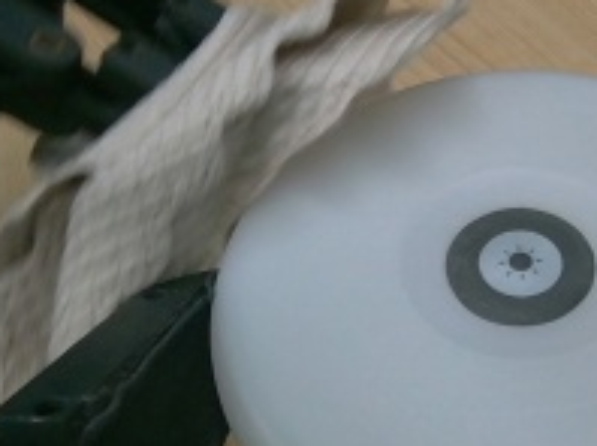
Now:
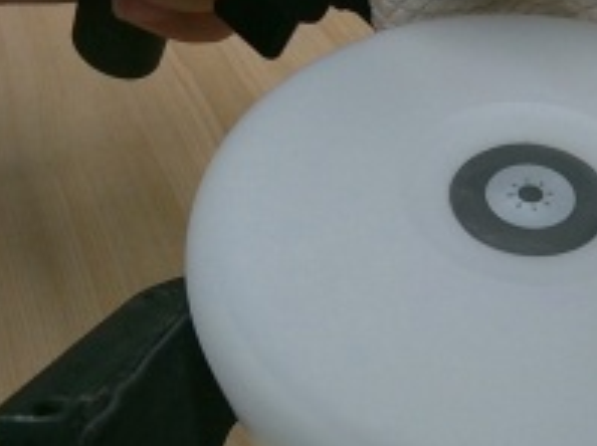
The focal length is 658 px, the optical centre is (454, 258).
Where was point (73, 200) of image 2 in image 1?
hidden
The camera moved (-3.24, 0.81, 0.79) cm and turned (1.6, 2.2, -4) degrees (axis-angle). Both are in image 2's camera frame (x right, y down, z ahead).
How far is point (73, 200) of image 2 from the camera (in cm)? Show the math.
In image 1: hidden, so can't triangulate
Estimated depth ≈ 24.4 cm
